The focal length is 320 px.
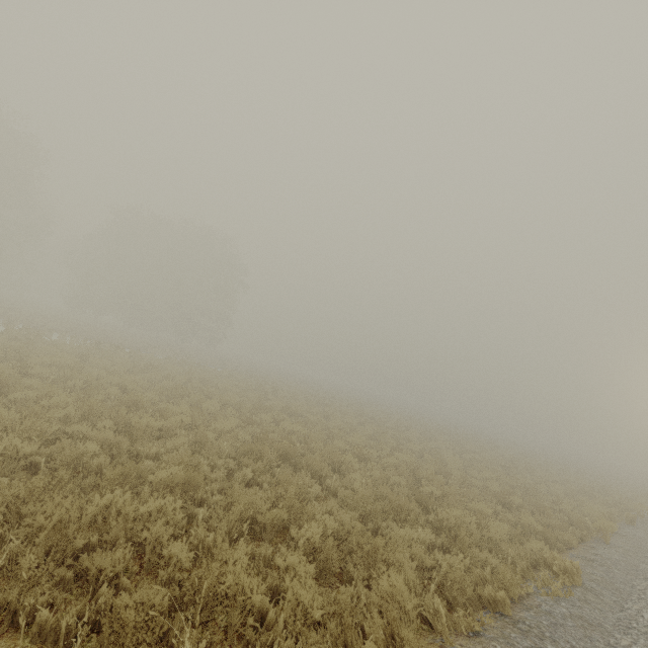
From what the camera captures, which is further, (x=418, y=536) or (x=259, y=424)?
(x=259, y=424)

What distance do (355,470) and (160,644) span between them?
7198 mm

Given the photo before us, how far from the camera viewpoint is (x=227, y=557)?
12.9 feet

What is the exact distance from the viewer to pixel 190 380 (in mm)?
16797

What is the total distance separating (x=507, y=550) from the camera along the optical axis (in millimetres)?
6902

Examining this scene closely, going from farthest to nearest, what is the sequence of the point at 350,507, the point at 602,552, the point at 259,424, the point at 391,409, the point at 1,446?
the point at 391,409, the point at 259,424, the point at 602,552, the point at 350,507, the point at 1,446

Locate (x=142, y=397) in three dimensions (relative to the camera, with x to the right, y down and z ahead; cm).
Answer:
(-543, 219, 969)

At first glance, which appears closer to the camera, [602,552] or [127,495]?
[127,495]

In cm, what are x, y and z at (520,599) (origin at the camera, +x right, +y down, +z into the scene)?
(315, 441, 518)

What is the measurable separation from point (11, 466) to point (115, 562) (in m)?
3.02

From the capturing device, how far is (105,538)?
387 cm

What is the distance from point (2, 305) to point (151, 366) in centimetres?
2039

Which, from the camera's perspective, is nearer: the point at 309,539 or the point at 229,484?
the point at 309,539

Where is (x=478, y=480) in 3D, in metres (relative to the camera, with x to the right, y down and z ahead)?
(6.50, 6.59, 13.64)

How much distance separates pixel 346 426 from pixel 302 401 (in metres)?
5.65

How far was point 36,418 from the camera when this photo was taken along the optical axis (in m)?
6.53

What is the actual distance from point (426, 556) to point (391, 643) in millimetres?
2115

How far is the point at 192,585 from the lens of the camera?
3.70 metres

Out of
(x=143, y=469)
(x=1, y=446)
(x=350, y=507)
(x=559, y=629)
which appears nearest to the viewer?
(x=559, y=629)

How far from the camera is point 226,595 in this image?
12.4 ft

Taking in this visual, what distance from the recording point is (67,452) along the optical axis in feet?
18.1
